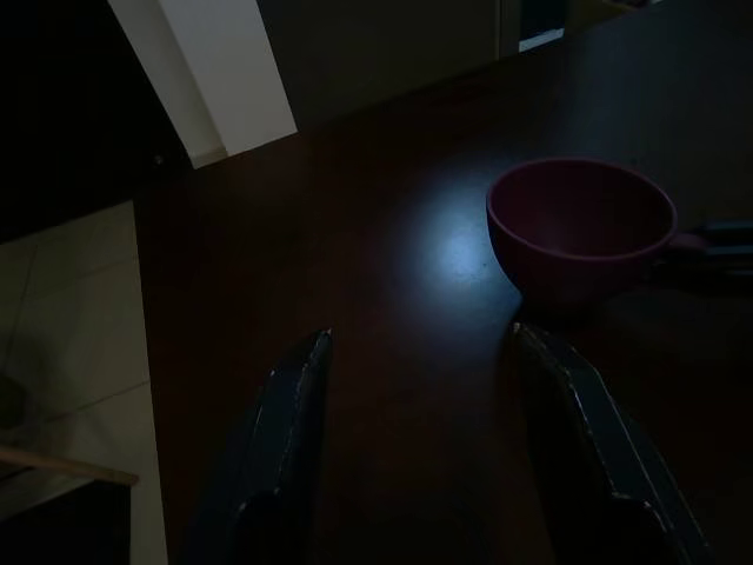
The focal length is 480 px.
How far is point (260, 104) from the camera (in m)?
0.822
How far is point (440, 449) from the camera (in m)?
0.231
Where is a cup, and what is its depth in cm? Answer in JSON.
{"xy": [580, 224], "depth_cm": 29.6}
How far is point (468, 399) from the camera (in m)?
0.248
